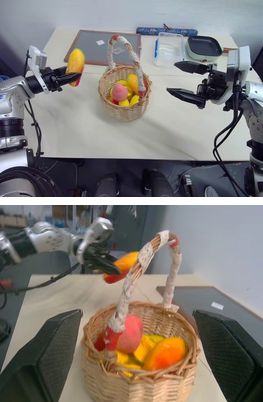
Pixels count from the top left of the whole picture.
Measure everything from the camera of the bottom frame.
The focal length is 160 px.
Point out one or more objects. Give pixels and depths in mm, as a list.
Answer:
- wrapped handle (129,289): 173 mm

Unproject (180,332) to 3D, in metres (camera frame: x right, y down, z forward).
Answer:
(0.104, 0.060, 0.327)

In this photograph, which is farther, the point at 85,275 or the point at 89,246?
the point at 85,275

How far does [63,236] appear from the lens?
14.81 inches

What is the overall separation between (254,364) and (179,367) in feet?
0.56

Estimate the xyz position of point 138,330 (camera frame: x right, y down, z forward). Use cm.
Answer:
(1.6, 4.7, 28.2)

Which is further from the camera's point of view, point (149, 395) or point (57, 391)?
point (149, 395)

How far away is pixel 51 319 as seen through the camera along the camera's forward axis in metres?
0.07

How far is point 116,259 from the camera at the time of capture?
1.200ft

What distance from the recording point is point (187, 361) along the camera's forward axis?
0.22 m

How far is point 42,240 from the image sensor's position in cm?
36.1

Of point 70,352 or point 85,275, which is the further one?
point 85,275

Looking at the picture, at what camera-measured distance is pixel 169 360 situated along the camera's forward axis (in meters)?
0.23

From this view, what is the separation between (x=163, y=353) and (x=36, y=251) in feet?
1.17

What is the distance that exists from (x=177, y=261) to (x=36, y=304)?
15.66 inches

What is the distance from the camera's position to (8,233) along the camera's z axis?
0.35m

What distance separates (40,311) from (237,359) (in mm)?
466

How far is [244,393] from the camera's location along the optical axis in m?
0.06
